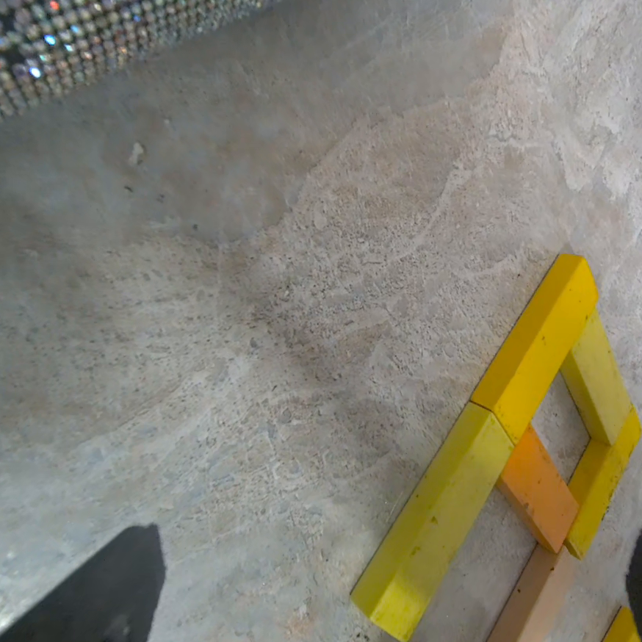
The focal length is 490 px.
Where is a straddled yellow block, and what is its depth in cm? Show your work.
Pixel: (514, 384)
Edge pixels: (496, 416), (586, 262)
Apparent span = √((586 − 496)² + (416 − 262)²) = 178 px
True span ≈ 8.5 cm
Distance = focal length × true span ÷ apparent span = 490 × 8.5 ÷ 178 = 23.4 cm
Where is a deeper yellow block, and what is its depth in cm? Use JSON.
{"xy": [402, 577], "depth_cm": 18.7}
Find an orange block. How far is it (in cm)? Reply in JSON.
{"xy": [534, 488], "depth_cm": 24.2}
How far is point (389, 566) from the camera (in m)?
0.19
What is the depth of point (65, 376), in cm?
11.8
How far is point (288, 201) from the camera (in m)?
0.15
